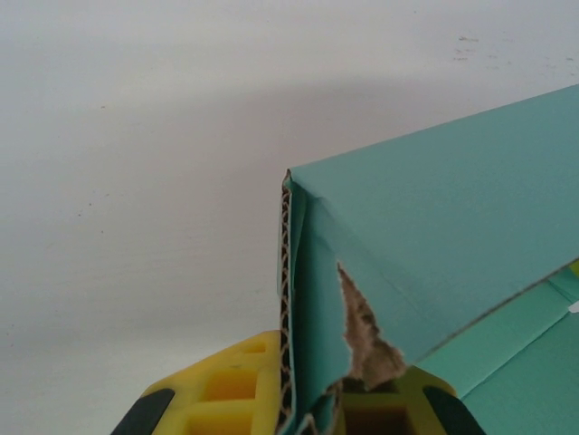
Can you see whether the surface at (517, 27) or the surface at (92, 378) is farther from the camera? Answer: The surface at (517, 27)
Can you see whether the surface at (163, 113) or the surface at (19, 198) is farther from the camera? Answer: The surface at (163, 113)
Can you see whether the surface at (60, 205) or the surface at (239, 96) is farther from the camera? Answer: The surface at (239, 96)
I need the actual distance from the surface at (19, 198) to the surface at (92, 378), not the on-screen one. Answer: Roughly 0.114 m
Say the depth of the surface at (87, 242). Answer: Roughly 0.205 m
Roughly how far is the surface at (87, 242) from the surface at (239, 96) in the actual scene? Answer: Roughly 0.146 m
